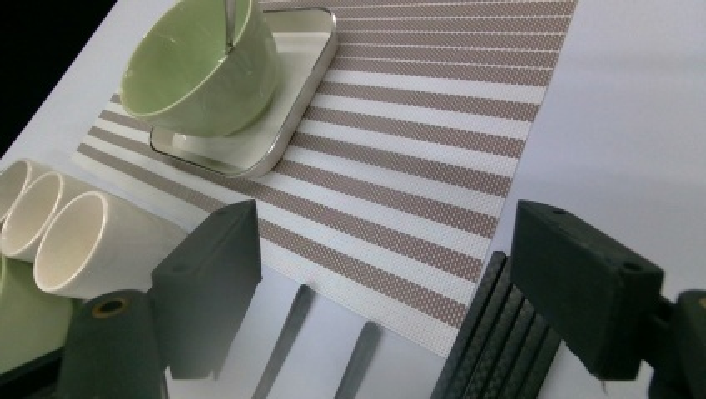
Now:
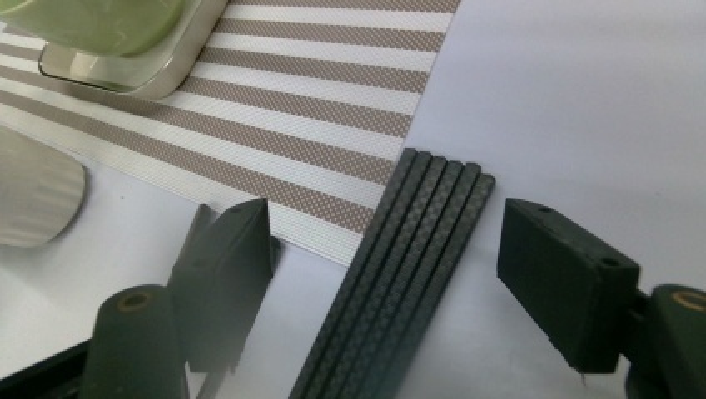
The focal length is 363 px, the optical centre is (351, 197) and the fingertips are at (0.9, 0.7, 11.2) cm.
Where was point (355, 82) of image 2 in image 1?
[439, 179]
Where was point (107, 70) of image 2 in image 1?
[206, 147]
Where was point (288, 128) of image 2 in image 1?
[380, 218]
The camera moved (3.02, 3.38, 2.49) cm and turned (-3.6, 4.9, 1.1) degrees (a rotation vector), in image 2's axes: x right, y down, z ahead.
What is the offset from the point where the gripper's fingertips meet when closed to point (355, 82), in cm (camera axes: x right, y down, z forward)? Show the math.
Match in image 1: (439, 179)
Lens distortion: small
Corrected for the turn = (439, 179) rotated by (3.6, -4.9, -1.1) degrees = (407, 155)
Shift in y = 155 - 82 = 73 px
Pixels from centre = 155 - 197 = -42 px
Depth = (focal length × move down - pixels from centre × move ahead) / shift = (363 × 3.38 - (-42) × 2.49) / 73 = (1226.94 - (-104.58)) / 73 = 1331.52 / 73 = 18.2 cm
Right of the camera = (x - centre x) × depth / focal length = (355 - 351) × 18.2 / 363 = 0.2 cm
Down from the camera = (y - centre y) × depth / focal length = (82 - 197) × 18.2 / 363 = -5.8 cm
From the fingertips = (right, down, depth) - fingertips = (0.2, -5.8, 18.2) - (0.9, 0.7, 11.2) = (-0.7, -6.5, 7.0) cm
If I closed now, would that point be between the fingertips? no
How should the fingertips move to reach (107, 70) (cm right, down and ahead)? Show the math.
Match in image 1: (206, 147)
Lens distortion: small
Corrected for the turn = (206, 147) rotated by (3.6, -4.9, -1.1) degrees = (166, 124)
Shift in x = 166 - 107 = 59 px
Pixels from centre = 166 - 351 = -185 px
Depth = (focal length × move right - pixels from centre × move ahead) / shift = (363 × 3.02 - (-185) × 2.49) / 59 = (1096.26 - (-460.65)) / 59 = 1556.91 / 59 = 26.4 cm
Right of the camera ≈ -18.0 cm
Down from the camera ≈ -9.4 cm
From the fingertips = (right, down, depth) - fingertips = (-18.0, -9.4, 26.4) - (0.9, 0.7, 11.2) = (-18.9, -10.1, 15.2) cm
If I closed now, would that point be between the fingertips? no
